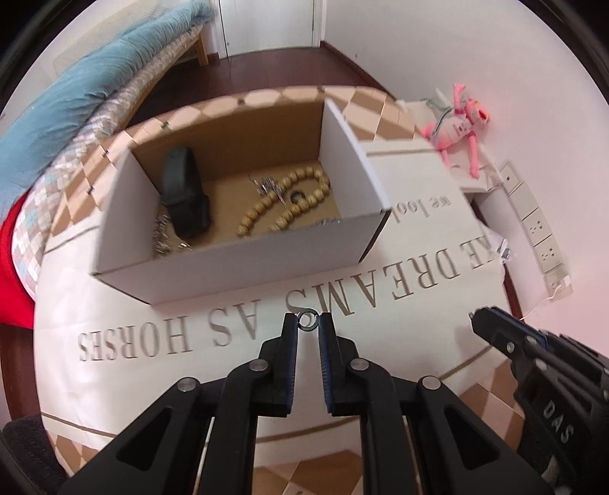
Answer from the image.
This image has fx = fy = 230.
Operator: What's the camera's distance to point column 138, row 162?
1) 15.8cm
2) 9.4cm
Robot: 1
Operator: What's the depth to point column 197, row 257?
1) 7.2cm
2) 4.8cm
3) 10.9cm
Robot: 3
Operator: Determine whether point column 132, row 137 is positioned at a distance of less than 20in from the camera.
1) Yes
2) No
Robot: 1
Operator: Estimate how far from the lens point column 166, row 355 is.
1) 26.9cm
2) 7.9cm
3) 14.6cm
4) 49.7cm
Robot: 3
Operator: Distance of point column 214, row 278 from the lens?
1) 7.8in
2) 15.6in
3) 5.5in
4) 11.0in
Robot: 3
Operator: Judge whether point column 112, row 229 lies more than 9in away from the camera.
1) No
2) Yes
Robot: 1
